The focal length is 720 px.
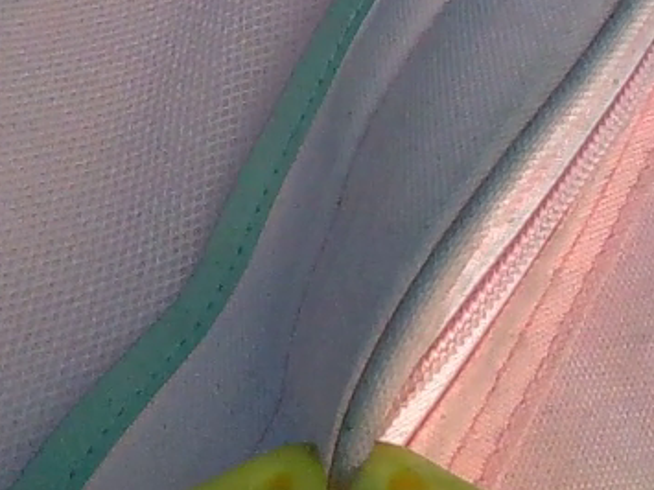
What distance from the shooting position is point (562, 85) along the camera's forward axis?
0.348ft

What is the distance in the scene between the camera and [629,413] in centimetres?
12.5

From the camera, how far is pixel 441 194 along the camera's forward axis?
101mm

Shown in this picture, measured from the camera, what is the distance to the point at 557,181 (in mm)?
101

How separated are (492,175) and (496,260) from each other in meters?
0.012

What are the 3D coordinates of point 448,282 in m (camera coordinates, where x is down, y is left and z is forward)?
(0.005, -0.016, 0.093)

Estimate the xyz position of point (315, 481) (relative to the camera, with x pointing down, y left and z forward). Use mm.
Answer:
(26, 1, 80)

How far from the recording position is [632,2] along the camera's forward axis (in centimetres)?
11.3

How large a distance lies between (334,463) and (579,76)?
6.6 cm

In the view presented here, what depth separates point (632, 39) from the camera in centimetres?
11.0

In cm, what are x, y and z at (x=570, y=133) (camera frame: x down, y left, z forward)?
(-1.6, -3.5, 10.2)

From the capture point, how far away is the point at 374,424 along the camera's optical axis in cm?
8.8

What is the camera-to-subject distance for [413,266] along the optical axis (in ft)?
0.313

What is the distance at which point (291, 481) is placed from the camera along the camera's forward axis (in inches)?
3.15
